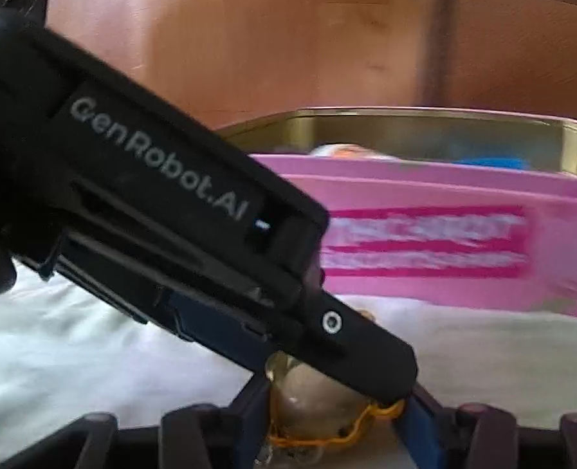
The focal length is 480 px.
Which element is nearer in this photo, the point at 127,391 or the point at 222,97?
the point at 127,391

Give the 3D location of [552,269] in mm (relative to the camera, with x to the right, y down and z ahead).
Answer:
(122, 15, 198)

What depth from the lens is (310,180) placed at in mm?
224

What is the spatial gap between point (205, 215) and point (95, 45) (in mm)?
669

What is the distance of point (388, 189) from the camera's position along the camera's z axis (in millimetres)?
212

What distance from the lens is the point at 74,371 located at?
186mm

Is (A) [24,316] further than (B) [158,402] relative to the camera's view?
Yes

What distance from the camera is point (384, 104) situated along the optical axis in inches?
22.33

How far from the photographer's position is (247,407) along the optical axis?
10.7 cm

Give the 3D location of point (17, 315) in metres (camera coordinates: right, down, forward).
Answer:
(-0.149, 0.040, 0.229)

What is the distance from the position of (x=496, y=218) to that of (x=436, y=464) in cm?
13.9

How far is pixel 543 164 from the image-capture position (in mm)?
447

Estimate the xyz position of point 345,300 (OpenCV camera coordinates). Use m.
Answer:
(0.027, 0.032, 0.228)

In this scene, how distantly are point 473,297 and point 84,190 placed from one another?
19.1 centimetres

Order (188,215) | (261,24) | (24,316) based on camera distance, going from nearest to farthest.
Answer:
1. (188,215)
2. (24,316)
3. (261,24)

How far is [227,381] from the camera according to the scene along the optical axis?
0.178 m

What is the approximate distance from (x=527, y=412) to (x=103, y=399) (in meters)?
0.157

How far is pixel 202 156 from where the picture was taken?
7.1 centimetres

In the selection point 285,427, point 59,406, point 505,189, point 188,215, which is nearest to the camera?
point 188,215

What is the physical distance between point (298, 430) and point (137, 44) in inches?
23.86

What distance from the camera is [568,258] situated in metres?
0.193

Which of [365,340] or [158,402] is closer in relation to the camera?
[365,340]

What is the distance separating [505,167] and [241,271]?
0.450 m
